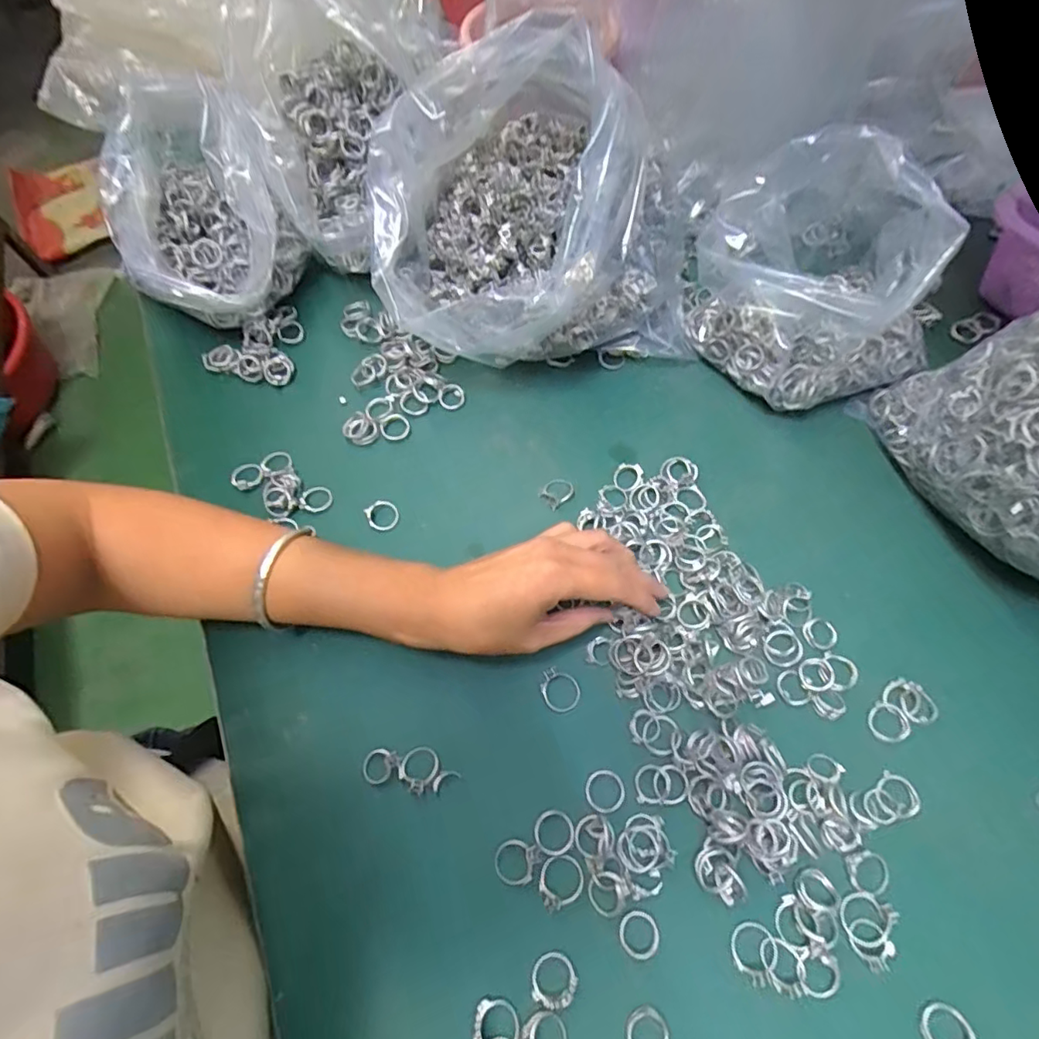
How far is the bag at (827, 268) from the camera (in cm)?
41.1
